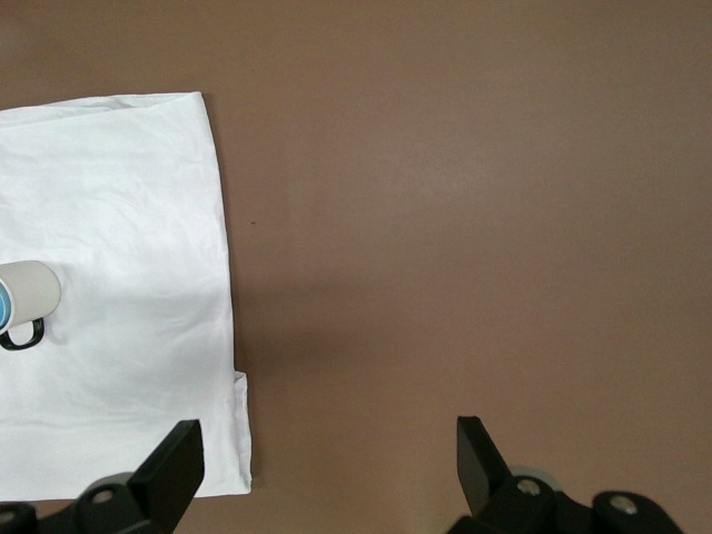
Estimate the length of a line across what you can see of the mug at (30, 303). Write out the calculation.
Physical size ≈ 12.6 cm
Opposite edges: (30, 260), (30, 346)
Size in the image = 346 - 260 = 86 px
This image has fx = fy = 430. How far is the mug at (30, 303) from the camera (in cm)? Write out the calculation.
Distance = focal length * physical size / size in the image = 430 * 12.6 / 86 = 63.0 cm
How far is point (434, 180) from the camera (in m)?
0.608
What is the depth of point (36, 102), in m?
0.622
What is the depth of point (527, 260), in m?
0.613
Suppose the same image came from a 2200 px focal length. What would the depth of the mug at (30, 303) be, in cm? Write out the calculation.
Distance = focal length * physical size / size in the image = 2200 * 12.6 / 86 = 322.3 cm
